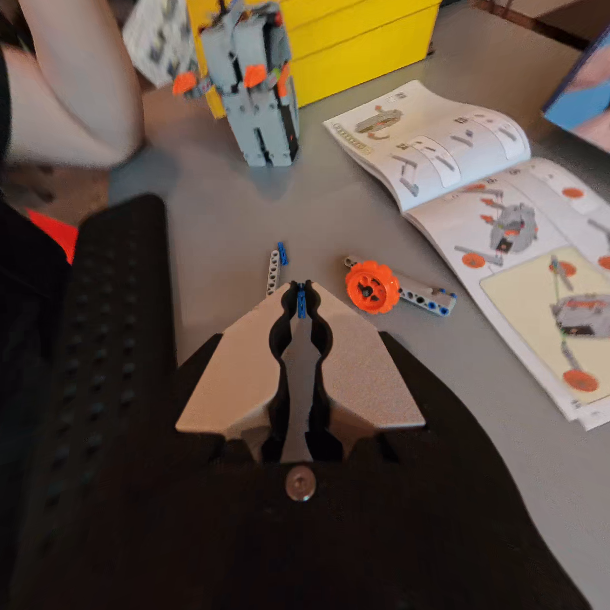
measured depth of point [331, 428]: 7.3 centimetres
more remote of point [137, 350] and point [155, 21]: point [155, 21]
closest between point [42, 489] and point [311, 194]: point [42, 489]
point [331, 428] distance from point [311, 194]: 24.5 centimetres
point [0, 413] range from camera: 18.9 centimetres
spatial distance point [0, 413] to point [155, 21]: 150.1 centimetres
